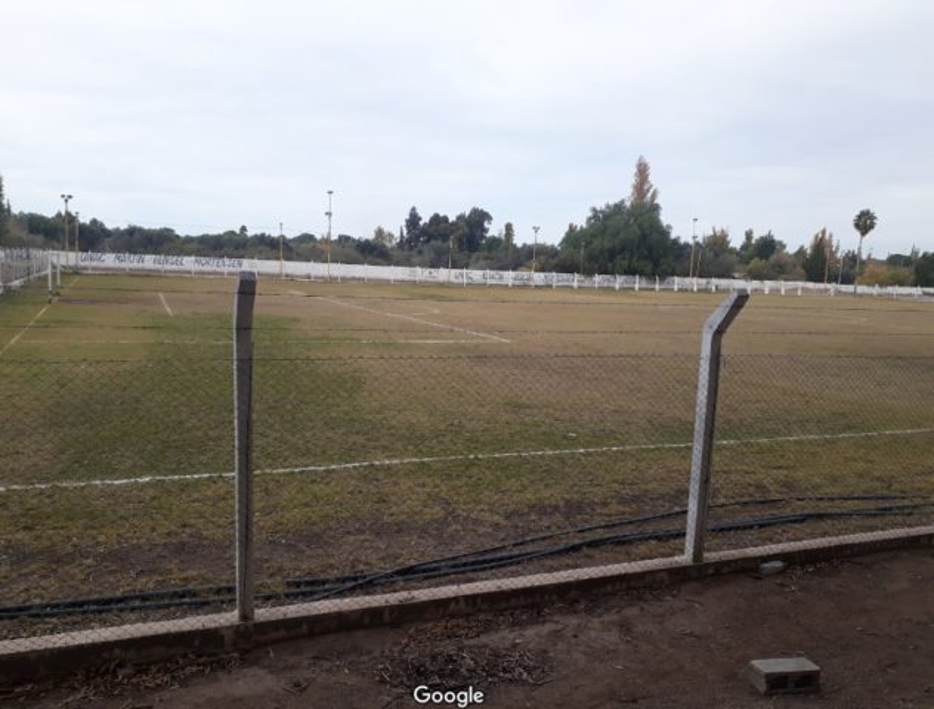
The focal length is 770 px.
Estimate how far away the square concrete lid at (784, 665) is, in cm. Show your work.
Edges: (750, 666), (815, 663)
Physical span ≈ 29.9 cm
Span in the image = sqrt((815 - 750)^2 + (666 - 663)^2) = 65 px
Distance from the camera = focal length * physical span / span in the image = 770 * 29.9 / 65 = 354.2 cm
